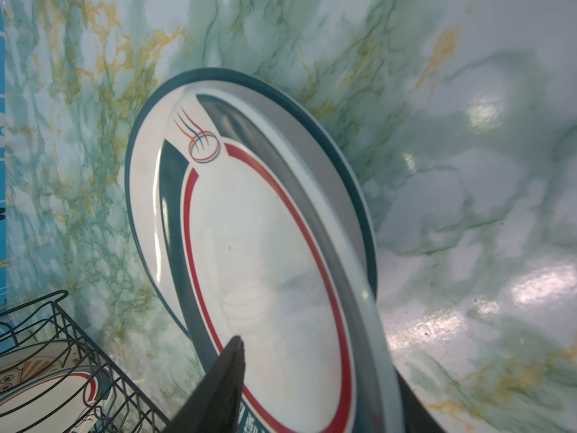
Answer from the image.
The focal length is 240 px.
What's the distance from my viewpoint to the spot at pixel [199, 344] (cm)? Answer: Its depth is about 17.7 centimeters.
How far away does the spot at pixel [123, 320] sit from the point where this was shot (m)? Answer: Estimated at 0.313 meters.
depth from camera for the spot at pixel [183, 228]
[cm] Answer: Roughly 15.5 centimeters.
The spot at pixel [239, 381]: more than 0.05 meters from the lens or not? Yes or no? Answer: Yes
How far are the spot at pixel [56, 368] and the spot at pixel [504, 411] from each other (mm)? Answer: They're about 507 millimeters apart.
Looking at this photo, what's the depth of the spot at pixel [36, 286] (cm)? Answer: About 46.8 centimeters.
